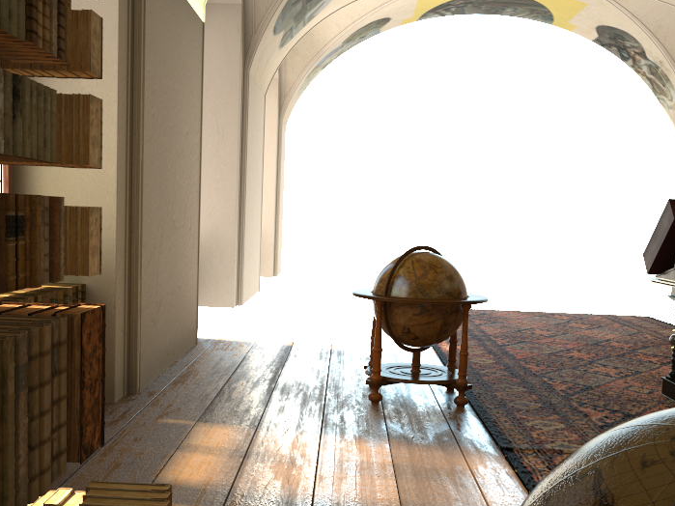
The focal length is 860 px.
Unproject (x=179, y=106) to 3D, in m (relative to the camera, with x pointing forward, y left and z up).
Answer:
(9.35, 1.71, 1.57)

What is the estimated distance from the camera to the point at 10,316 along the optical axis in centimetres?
311

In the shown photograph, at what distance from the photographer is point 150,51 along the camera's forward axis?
7.95 m

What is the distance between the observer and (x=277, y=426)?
265 inches

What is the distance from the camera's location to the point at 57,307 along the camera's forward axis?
345 cm

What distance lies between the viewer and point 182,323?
9.86 meters

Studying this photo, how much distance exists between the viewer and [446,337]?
7959 mm

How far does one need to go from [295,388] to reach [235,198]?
735 centimetres

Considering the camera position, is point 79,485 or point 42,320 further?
point 79,485

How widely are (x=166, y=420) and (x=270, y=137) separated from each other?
54.8ft

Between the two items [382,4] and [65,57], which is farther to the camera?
[382,4]

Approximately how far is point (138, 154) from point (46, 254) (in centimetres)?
491

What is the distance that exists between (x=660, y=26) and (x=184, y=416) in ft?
61.4

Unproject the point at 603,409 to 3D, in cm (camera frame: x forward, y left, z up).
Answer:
(775, -241, -143)

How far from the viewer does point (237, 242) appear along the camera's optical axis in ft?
50.4

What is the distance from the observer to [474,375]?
9287 millimetres

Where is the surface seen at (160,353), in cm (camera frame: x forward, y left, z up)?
(874, 182, -104)

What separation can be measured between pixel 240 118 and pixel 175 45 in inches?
247

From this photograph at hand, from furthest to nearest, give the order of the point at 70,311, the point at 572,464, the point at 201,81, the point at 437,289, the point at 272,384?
the point at 201,81, the point at 272,384, the point at 437,289, the point at 70,311, the point at 572,464

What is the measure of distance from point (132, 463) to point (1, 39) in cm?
359

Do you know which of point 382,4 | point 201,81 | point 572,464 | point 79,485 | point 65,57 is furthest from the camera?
point 382,4

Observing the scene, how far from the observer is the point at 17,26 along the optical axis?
2607 mm

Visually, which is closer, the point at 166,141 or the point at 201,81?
the point at 166,141
